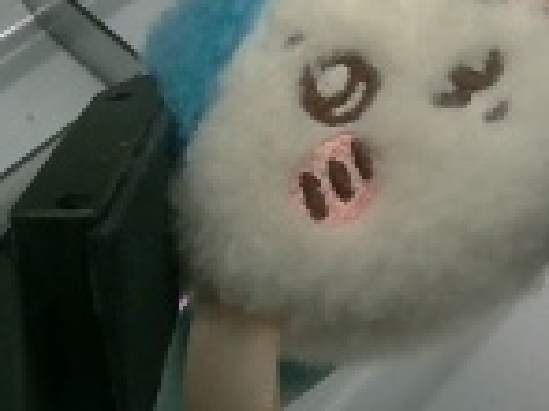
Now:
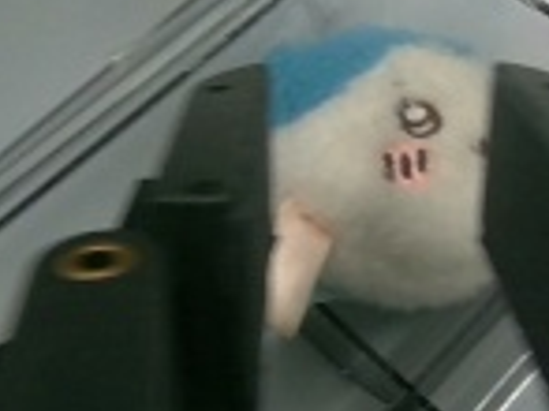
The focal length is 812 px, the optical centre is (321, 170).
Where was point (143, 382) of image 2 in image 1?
on the gripper
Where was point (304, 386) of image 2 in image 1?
out of view
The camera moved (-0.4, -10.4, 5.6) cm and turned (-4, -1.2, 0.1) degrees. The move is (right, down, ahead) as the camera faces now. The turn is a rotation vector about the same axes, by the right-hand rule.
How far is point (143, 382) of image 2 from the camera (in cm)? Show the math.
Same point in image 1: it moves with the camera, so can't triangulate
Estimated depth ~ 6.2 cm
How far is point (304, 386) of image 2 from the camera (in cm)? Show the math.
Same point in image 1: out of view, so can't triangulate
Estimated depth ~ 15.3 cm
